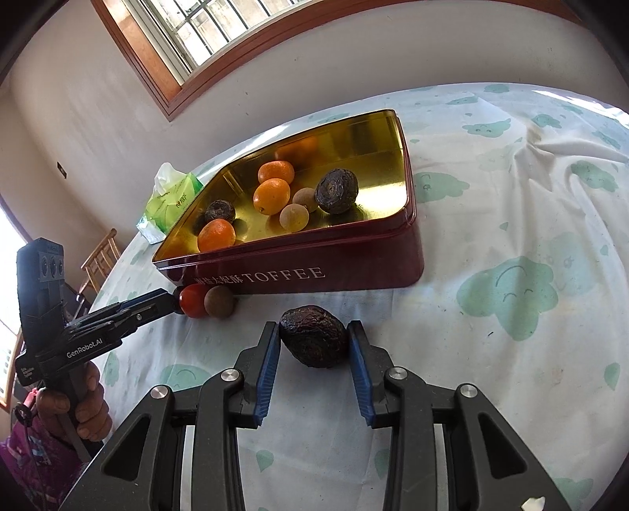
Prompt: Which way in the image, up or down, should the robot move the small red tomato @ (193, 295) to put it at the tan round fruit @ (293, 217)?
Response: up

Prompt: is a 0.51 inches opening between the fingers too small for the dark wrinkled fruit @ (315, 337)?
Response: yes

Prompt: left or right: which way does the small red tomato @ (193, 295) go to reach the dark wrinkled fruit @ (315, 337)?
Response: right

Prompt: If the robot picked up the dark wrinkled fruit @ (315, 337), which horizontal direction would it need to carry it to reach the rough brown round fruit @ (219, 302)?
Response: left

Prompt: Imagine someone sliding the small red tomato @ (193, 295) over to the tan round fruit @ (293, 217). Right or left, in the image?
Response: right

Prompt: The dark wrinkled fruit @ (315, 337) is fixed in place. Closer to the camera or farther from it: which way does the small red tomato @ (193, 295) have to go to reach it?
Response: closer

